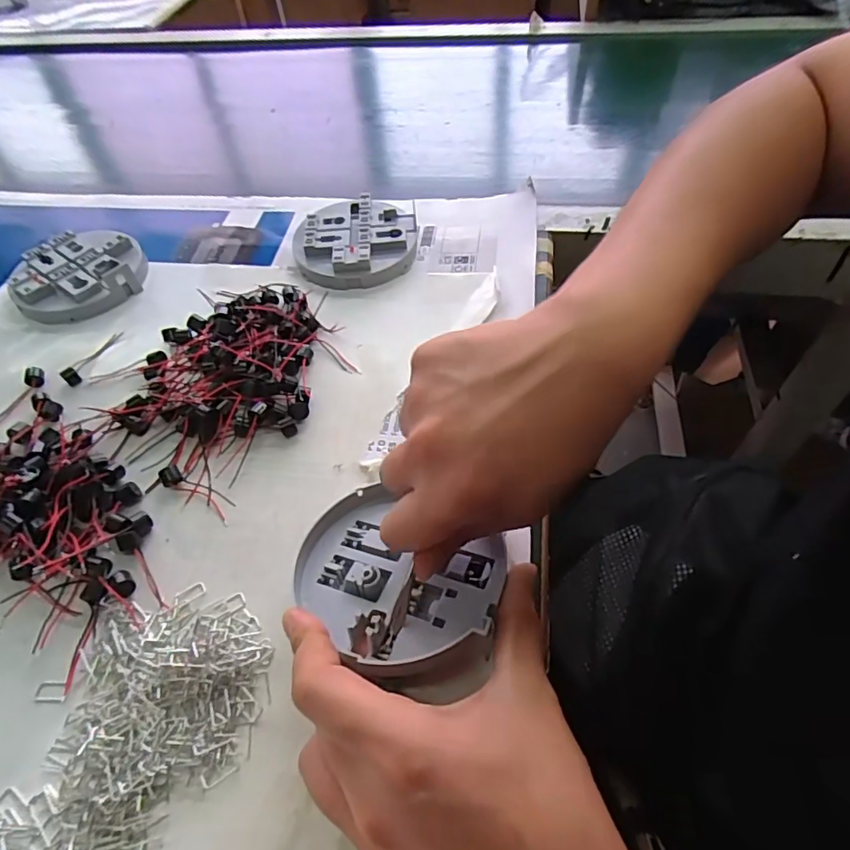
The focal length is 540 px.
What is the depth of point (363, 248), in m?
0.44
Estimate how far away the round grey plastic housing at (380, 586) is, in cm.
26.0
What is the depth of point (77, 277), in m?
0.43
